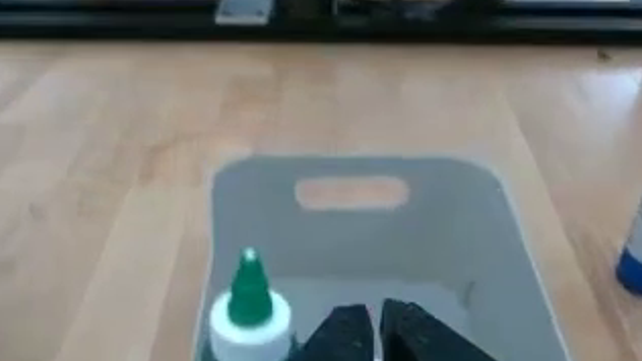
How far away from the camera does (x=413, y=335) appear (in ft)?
0.29

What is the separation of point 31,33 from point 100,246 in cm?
32.6

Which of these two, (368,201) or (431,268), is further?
(368,201)

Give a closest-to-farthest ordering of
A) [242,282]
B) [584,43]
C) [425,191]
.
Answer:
[242,282]
[425,191]
[584,43]

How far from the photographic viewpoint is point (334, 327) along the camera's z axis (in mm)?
92

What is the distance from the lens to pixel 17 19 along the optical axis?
24.52 inches

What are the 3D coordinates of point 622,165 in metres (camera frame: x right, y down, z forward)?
(0.209, -0.010, 0.459)

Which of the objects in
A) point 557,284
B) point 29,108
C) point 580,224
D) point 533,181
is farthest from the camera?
point 29,108

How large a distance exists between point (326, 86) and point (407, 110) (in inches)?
2.91

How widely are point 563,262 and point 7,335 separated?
30.5 centimetres

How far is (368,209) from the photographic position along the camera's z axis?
337 millimetres

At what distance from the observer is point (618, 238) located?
396 mm

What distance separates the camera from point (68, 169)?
0.45 metres

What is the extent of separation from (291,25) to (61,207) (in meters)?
0.29

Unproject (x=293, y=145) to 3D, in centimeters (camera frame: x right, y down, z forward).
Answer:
(-2.0, -2.5, 47.8)

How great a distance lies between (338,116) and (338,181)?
86mm

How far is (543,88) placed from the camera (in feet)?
1.81

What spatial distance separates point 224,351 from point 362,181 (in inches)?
9.69

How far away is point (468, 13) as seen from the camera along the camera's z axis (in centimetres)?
62.2

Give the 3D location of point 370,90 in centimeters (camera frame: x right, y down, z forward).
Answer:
(4.1, -7.4, 54.5)

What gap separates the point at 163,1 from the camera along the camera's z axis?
0.66m

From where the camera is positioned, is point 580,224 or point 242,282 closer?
point 242,282

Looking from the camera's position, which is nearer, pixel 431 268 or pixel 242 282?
pixel 242 282
